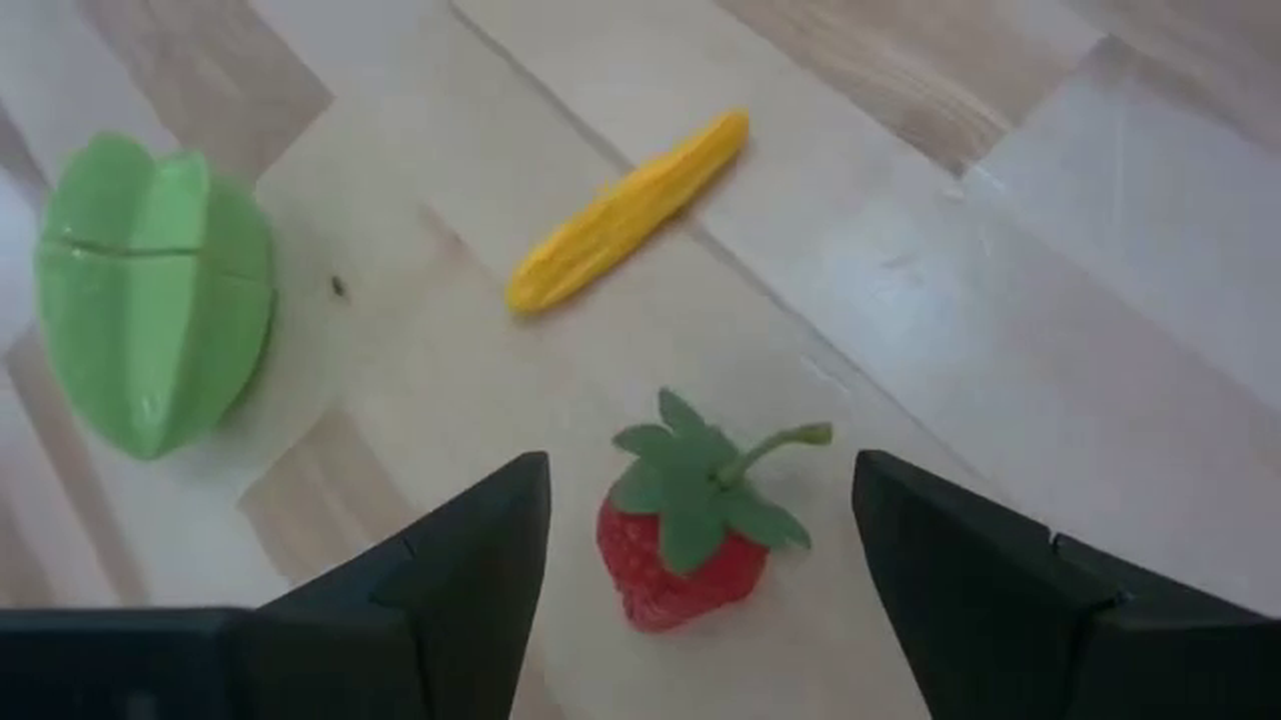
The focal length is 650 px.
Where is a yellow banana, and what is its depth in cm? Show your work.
Pixel: (607, 231)
Opposite edges: (510, 308), (746, 116)
Size in pixels = sqrt((746 - 510)^2 + (308 - 116)^2) = 304 px
Real size: about 7.0 cm
Distance = focal length * real size / size in pixels = 650 * 7.0 / 304 = 15.0 cm
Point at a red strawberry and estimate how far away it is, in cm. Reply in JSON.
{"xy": [691, 531], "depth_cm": 10.8}
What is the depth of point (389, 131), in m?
0.182
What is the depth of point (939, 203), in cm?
13.7
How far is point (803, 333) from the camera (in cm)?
13.9
